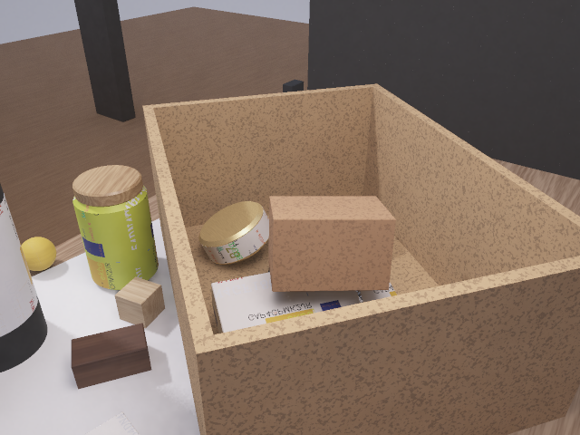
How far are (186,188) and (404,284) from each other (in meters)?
0.294

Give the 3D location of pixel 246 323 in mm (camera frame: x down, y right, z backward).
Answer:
(97, -40, -461)

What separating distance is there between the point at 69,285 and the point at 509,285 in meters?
0.468

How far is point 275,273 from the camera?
0.448 metres

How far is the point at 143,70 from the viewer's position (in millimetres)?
3911

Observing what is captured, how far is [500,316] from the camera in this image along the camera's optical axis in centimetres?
33.2

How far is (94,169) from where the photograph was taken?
21.64 inches

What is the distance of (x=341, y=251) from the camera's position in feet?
1.466

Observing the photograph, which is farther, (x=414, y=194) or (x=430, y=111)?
(x=430, y=111)

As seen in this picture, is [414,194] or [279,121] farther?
[279,121]

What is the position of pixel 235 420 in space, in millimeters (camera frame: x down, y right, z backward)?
(121, -33, -303)

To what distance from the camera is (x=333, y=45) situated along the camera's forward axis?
960mm

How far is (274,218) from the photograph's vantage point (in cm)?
43.2

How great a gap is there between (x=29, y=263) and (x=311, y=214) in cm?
34.5

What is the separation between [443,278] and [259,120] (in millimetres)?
289

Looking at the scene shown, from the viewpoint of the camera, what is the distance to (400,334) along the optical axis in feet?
1.016

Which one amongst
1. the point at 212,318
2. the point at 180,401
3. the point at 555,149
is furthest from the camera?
the point at 555,149
